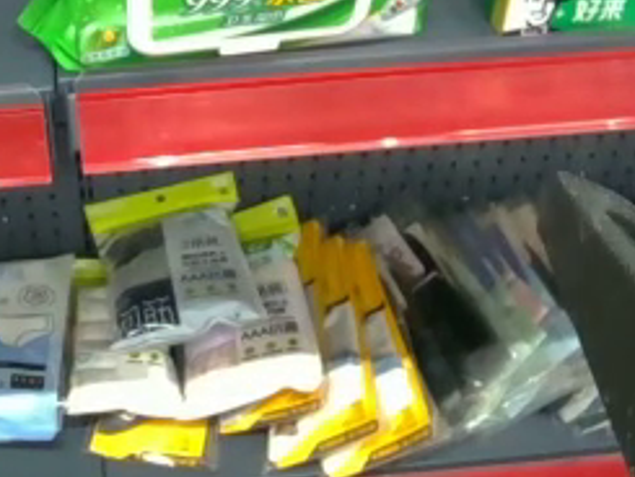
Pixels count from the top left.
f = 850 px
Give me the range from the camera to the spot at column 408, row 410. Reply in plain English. The camera is separated from the spot at column 408, row 410 by 27.7 in.
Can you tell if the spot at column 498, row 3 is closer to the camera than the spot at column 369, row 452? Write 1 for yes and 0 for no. 1
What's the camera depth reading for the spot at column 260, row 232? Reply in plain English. The image puts the spot at column 260, row 232 at a depth of 32.1 in.
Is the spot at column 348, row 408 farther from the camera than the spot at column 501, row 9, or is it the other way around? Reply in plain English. For the spot at column 348, row 408 versus the spot at column 501, row 9, the deeper object is the spot at column 348, row 408.
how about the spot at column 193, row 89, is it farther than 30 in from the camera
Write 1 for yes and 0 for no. 0
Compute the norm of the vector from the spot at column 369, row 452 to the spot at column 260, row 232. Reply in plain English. The spot at column 369, row 452 and the spot at column 260, row 232 are 9.1 in apart.
